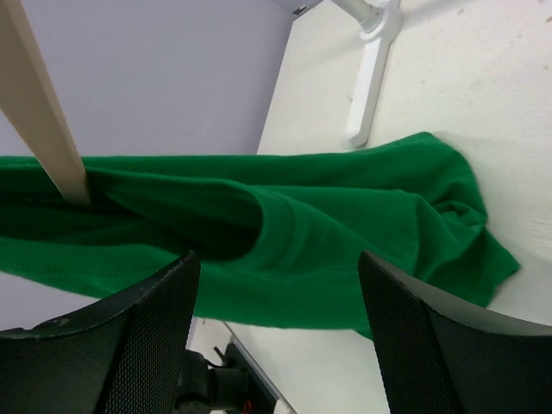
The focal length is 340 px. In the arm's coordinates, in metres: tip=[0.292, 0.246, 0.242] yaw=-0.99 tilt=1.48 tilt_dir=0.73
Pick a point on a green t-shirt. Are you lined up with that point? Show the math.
Green t-shirt: pixel (385, 206)
Going straight down, the gripper lands at: (539, 314)
Error right in the image ≈ -0.013 m
Error up in the image ≈ 0.059 m
Image right, in the arm's axes = (cos(yaw), sin(yaw)) = (cos(-0.99), sin(-0.99)) = (0.549, -0.836)
Image up, in the arm's axes = (-sin(yaw), cos(yaw)) = (0.836, 0.549)
Move = error right × image right + error up × image up = -0.013 × (0.549, -0.836) + 0.059 × (0.836, 0.549) = (0.042, 0.043) m
New position = tip + move = (0.292, 0.246) + (0.042, 0.043) = (0.334, 0.289) m
Distance to move = √(0.042² + 0.043²) = 0.060 m
Lined up (within 0.02 m)? 0.060 ≥ 0.02, so no
